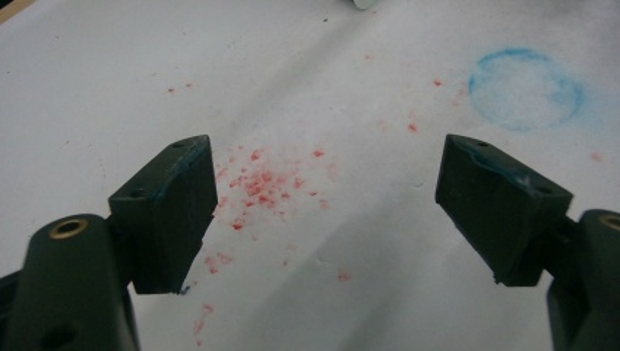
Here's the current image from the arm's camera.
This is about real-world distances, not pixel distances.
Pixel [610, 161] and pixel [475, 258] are 6.7 centimeters apart.
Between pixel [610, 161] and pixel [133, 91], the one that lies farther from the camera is pixel [133, 91].
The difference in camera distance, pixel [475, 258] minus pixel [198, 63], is -8.6 centimeters.
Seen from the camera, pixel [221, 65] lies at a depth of 19.8 centimeters.
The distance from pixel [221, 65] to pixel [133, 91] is 6.1 centimeters.
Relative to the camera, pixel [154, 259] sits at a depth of 7.7 centimeters.
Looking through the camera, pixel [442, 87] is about 15.7 centimeters away.
